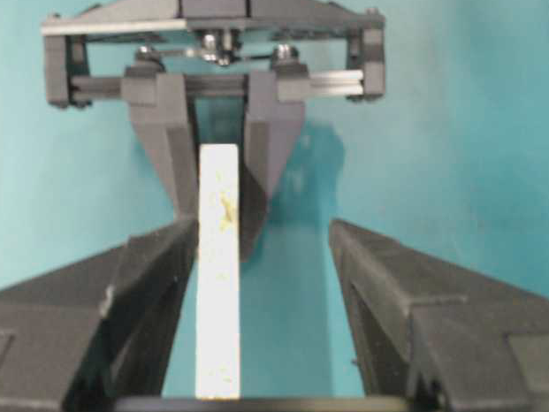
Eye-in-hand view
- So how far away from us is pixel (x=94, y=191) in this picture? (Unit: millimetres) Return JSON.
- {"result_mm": 295}
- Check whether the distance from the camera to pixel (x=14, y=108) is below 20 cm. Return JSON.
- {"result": false}
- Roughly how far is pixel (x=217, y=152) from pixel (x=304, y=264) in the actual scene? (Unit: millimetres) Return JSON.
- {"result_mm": 80}
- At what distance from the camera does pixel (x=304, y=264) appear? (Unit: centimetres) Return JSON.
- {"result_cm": 28}
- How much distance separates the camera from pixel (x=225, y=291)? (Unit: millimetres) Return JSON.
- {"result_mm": 209}
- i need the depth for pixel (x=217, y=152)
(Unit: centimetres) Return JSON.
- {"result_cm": 24}
